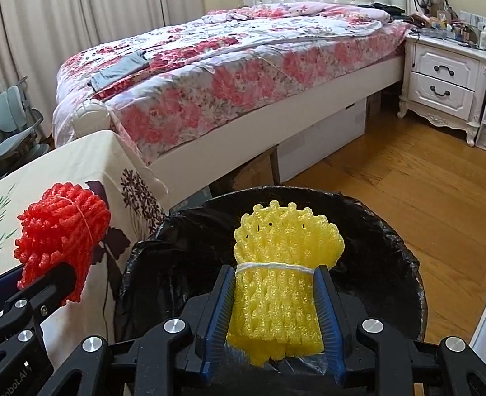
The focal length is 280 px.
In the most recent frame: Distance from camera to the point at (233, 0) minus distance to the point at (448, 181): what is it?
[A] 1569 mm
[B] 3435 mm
[A] 1569 mm

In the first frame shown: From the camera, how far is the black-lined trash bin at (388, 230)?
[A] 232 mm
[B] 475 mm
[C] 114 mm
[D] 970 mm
[A] 232 mm

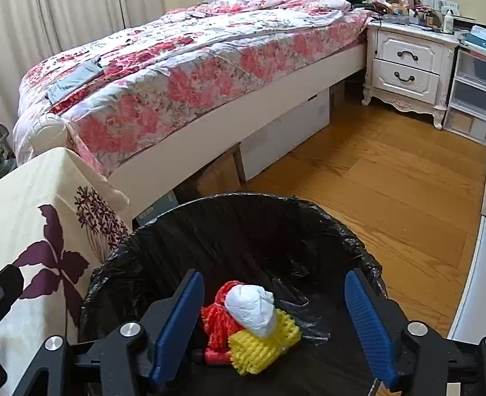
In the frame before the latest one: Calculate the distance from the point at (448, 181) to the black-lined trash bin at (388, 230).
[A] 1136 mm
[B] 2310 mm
[A] 1136 mm

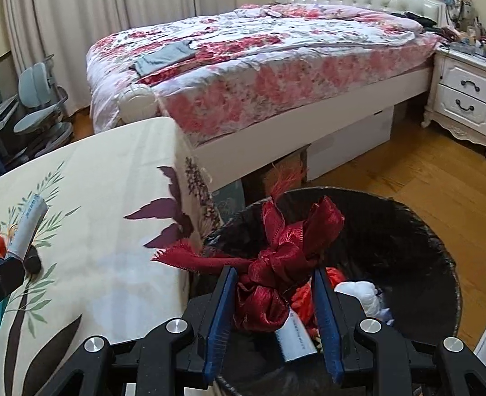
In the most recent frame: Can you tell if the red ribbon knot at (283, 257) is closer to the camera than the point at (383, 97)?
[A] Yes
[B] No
[A] Yes

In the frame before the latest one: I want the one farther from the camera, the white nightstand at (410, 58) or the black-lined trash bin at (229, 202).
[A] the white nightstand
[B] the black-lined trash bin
[A] the white nightstand

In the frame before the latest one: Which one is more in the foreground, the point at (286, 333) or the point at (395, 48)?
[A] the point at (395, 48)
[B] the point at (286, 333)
[B] the point at (286, 333)

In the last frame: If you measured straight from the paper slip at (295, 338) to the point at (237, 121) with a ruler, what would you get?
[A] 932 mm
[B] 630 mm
[B] 630 mm

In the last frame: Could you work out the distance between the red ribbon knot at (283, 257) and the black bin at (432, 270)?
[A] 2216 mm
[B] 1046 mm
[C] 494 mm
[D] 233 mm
[D] 233 mm

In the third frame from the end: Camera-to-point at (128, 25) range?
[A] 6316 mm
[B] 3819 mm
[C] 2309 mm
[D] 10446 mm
[C] 2309 mm

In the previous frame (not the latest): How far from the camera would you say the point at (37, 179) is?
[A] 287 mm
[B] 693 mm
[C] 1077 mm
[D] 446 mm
[A] 287 mm

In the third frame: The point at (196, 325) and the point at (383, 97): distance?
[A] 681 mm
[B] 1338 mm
[B] 1338 mm

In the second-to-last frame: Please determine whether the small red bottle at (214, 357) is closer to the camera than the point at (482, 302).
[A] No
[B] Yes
[B] Yes

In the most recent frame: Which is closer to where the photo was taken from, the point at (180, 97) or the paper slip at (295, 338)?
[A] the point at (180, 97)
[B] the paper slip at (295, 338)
[B] the paper slip at (295, 338)

